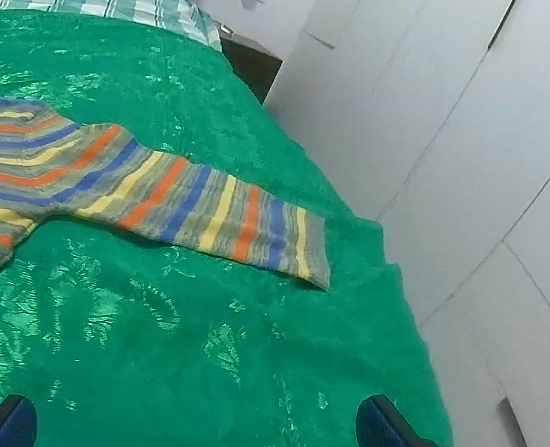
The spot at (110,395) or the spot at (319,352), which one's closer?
The spot at (110,395).

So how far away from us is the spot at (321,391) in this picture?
8.9 inches.

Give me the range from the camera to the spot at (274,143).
20.2 inches.

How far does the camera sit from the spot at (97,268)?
8.7 inches.

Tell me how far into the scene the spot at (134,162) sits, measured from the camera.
12.8 inches.

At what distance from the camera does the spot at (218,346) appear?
8.6 inches.

